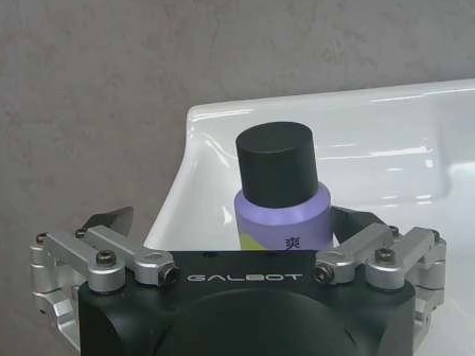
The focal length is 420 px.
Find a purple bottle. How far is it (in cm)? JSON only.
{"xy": [282, 203], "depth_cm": 17.4}
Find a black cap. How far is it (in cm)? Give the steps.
Pixel: (277, 161)
Opposite edges: (240, 169), (314, 160)
Size in pixels = sqrt((314 - 240)^2 + (169 - 160)^2) = 75 px
Real size: about 3.2 cm
Depth = focal length * real size / size in pixels = 420 * 3.2 / 75 = 17.9 cm
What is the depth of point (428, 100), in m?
0.342
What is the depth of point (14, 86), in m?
0.434
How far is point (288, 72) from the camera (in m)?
0.380
